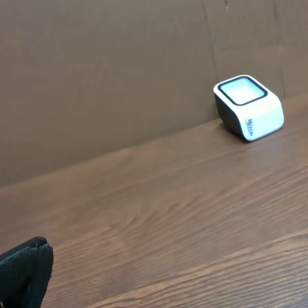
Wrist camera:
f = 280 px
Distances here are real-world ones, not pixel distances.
Measured point to point, pixel (136, 272) and pixel (83, 47) are 42.5 cm apart.
The brown cardboard wall @ (94, 69) sits 57.4 cm from the camera.
Seen from the camera, pixel (58, 119) lies at a depth of 61.9 cm.
The depth of pixel (272, 169) is 39.5 cm.
